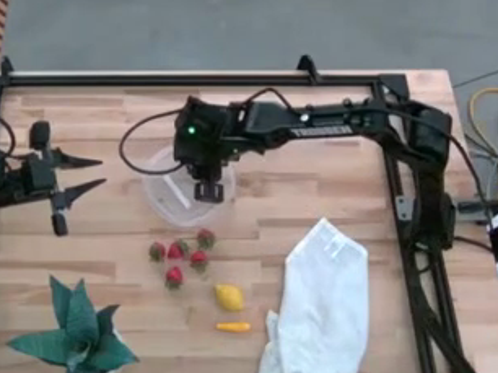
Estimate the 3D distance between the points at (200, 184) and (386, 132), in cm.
35.1
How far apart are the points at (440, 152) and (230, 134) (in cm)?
30.7
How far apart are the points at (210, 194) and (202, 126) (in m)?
0.15
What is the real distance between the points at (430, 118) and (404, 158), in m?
0.07
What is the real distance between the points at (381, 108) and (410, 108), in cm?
6.1
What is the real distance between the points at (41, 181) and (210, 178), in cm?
32.7
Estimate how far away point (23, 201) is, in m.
0.82
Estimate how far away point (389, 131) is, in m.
0.71
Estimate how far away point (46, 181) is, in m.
0.77
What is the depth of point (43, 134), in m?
0.83
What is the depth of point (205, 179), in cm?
95.4
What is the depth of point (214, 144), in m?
0.92
